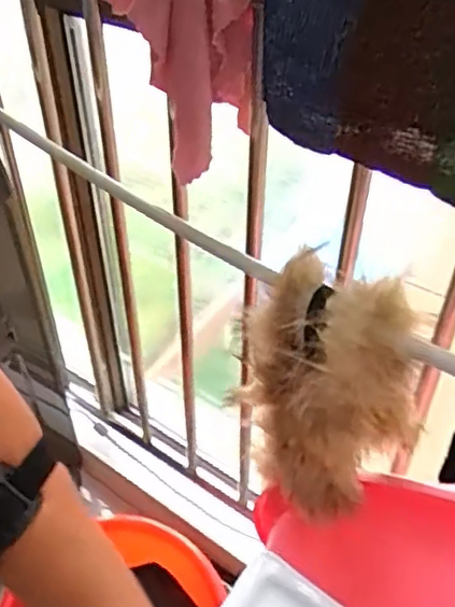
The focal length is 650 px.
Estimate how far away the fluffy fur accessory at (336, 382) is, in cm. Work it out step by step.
Edges: (315, 249), (315, 517)
Physical span ≈ 25.5 cm
Span in the image = 517 - 249 = 268 px
Distance = focal length * physical span / span in the image = 650 * 25.5 / 268 = 61.8 cm
